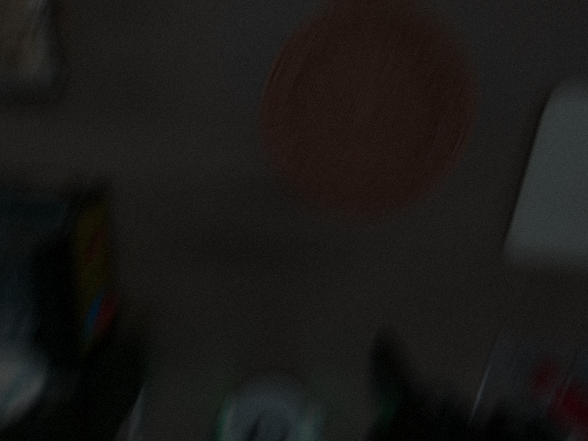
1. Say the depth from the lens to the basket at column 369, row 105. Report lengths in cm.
~56.5 cm
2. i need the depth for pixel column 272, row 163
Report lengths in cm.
~56.0 cm
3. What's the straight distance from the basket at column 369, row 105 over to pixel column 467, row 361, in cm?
~50.2 cm
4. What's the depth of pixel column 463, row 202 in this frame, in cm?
~62.3 cm
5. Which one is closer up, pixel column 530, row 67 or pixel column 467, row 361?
pixel column 530, row 67
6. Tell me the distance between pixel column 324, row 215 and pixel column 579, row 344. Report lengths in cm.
~52.1 cm
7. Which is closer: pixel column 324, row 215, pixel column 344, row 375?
pixel column 324, row 215
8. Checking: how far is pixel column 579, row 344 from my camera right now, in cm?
~70.1 cm
